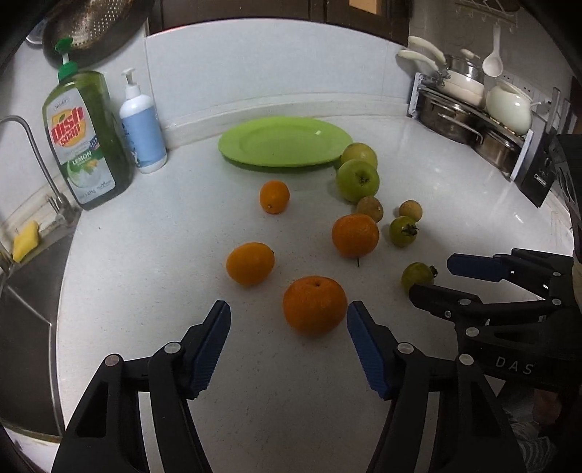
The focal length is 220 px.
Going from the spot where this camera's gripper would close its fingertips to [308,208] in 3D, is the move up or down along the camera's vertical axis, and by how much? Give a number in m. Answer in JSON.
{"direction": "up", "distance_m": 0.078}

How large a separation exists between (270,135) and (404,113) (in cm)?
52.4

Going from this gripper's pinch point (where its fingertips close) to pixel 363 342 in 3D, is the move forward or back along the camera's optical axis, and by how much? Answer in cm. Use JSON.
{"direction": "back", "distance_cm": 4.3}

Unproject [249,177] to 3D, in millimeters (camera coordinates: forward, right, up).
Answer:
(287, -52, 94)

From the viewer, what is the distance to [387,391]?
5.8 cm

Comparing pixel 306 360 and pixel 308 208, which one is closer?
pixel 306 360

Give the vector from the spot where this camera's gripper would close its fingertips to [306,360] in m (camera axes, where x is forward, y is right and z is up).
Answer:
(0.010, 0.013, -0.043)

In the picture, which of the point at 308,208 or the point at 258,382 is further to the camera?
the point at 308,208

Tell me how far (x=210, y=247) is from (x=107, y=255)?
0.448 ft

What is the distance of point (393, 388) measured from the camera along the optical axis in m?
0.057

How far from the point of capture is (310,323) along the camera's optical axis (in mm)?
130

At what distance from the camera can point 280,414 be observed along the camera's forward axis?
115 millimetres

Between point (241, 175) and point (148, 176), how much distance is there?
173 millimetres

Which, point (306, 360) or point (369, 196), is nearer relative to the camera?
point (306, 360)

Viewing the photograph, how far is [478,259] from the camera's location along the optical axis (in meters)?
0.129

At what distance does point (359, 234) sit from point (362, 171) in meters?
0.088

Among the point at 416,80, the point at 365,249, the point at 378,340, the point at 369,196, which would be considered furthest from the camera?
the point at 416,80

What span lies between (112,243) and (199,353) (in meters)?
0.234

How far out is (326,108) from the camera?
1.532ft

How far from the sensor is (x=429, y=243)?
0.211 m

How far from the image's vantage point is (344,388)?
126mm

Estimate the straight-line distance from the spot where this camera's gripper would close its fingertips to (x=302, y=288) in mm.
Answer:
15

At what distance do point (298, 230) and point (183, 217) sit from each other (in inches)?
5.21

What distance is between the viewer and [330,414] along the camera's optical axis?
114 millimetres

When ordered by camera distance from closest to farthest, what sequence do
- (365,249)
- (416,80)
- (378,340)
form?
(378,340), (365,249), (416,80)

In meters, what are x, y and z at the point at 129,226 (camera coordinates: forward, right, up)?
(0.230, -0.200, 0.026)

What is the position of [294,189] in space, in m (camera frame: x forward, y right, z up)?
(0.267, 0.008, 0.070)
